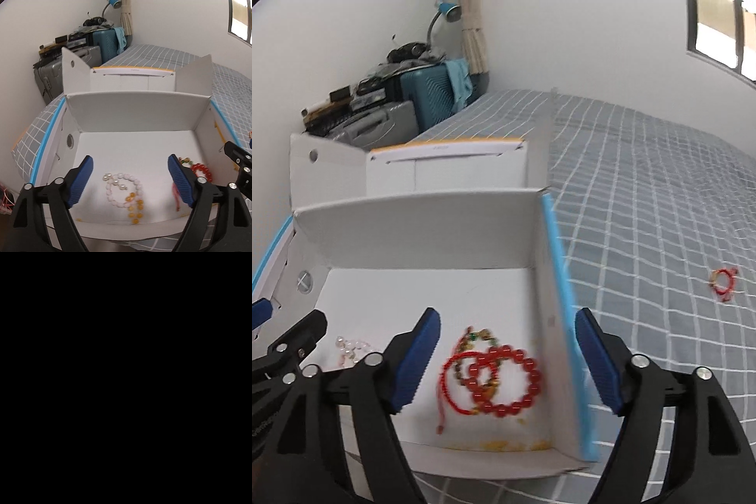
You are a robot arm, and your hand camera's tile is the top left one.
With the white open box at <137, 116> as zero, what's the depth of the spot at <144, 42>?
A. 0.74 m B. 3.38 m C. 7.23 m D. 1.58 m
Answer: A
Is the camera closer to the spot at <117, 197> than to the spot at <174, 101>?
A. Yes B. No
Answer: A
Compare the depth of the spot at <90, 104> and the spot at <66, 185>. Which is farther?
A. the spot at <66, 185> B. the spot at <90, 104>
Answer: B
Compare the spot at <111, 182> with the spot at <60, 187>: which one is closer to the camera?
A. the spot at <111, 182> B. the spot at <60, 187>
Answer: B
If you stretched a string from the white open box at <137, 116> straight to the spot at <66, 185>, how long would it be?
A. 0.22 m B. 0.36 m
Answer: A
